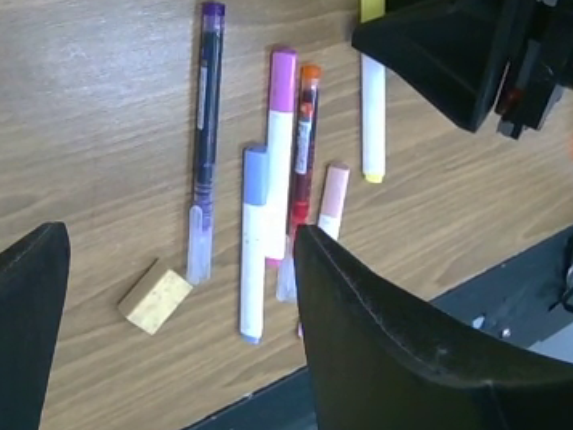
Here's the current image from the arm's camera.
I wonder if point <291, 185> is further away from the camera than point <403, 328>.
Yes
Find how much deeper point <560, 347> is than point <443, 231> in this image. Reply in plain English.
Taking point <443, 231> as the reference, point <560, 347> is farther away by 0.228m.
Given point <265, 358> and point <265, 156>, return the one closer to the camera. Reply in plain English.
In this photo, of point <265, 358> and point <265, 156>, the one closer to the camera is point <265, 156>.
